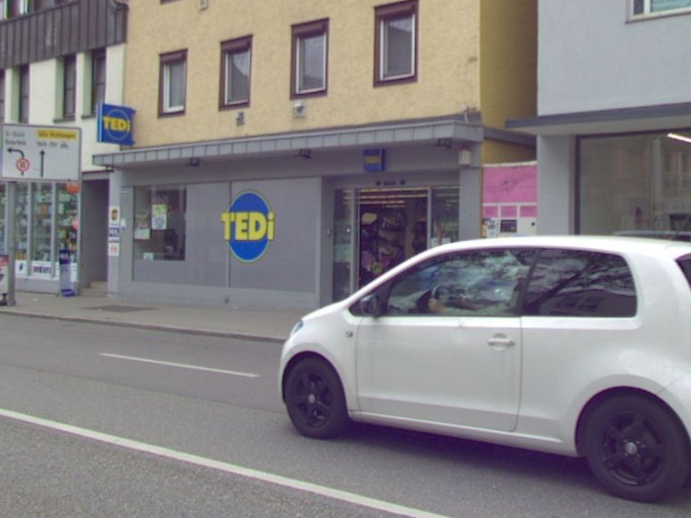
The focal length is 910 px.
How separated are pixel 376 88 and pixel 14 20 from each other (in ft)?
44.8

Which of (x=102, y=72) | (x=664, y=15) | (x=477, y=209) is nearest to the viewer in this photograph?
(x=664, y=15)

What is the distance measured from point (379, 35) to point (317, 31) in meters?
1.61

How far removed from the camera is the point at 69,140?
20.6m

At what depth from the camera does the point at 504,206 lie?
1520 cm

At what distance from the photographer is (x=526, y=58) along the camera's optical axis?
16.7 metres

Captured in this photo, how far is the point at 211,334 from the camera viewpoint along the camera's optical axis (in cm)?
1499

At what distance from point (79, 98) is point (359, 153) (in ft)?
32.4

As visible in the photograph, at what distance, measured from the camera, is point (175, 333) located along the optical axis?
1545 centimetres

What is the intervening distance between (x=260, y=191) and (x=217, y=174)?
1.39 meters

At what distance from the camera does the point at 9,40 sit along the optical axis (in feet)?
84.9

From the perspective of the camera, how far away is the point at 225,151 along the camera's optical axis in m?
18.6

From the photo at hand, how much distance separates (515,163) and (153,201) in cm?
1038

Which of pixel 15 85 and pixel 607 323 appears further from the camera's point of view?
pixel 15 85

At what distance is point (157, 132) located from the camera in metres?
21.6

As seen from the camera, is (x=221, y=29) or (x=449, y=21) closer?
(x=449, y=21)

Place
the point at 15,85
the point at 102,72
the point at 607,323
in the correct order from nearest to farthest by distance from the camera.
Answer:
the point at 607,323 → the point at 102,72 → the point at 15,85

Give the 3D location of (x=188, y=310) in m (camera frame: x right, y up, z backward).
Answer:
(-3.34, -1.04, -19.49)

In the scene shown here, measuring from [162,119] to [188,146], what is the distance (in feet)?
7.86

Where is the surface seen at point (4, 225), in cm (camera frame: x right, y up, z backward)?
(-992, 98, -2648)

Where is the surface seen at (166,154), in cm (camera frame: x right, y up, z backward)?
(-391, 222, -1986)

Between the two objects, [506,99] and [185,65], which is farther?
[185,65]

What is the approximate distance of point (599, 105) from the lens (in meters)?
14.0
